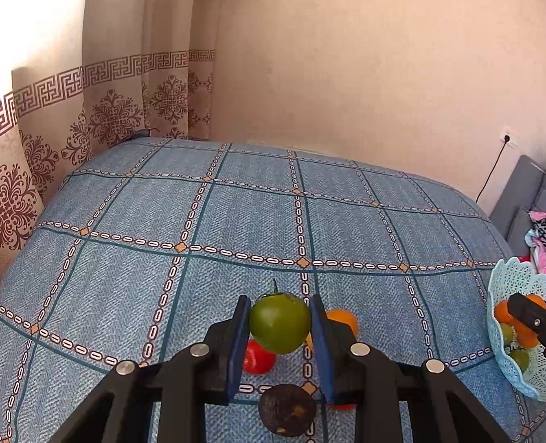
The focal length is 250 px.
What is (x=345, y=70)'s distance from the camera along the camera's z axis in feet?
2.83

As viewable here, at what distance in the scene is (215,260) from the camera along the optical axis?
237mm

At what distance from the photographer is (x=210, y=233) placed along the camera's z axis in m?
0.26

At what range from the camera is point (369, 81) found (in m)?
0.88

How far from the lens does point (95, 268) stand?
20.4 centimetres

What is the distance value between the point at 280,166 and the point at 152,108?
46.2 centimetres

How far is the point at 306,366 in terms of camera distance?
17.3 cm

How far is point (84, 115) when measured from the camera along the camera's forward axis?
32.3cm

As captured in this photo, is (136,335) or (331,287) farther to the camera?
(331,287)

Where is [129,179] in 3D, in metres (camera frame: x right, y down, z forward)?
(-0.210, -0.065, 0.321)

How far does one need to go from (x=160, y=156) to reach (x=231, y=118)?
72.7cm

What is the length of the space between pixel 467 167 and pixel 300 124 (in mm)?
922

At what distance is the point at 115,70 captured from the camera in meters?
0.38

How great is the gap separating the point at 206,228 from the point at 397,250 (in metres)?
0.23

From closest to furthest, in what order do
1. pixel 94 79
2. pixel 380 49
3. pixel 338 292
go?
pixel 338 292
pixel 94 79
pixel 380 49

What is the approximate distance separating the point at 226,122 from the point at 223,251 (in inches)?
36.93

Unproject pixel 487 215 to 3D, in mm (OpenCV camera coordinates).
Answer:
(1378, -67, 1174)

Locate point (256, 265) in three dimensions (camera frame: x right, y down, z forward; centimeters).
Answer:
(-1.7, 4.3, 24.4)

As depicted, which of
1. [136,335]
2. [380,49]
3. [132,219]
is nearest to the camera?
[136,335]

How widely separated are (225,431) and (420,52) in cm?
125.6

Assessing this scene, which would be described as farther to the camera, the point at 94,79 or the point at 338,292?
the point at 94,79

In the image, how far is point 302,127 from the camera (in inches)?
40.82

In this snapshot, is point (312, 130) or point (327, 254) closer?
point (327, 254)
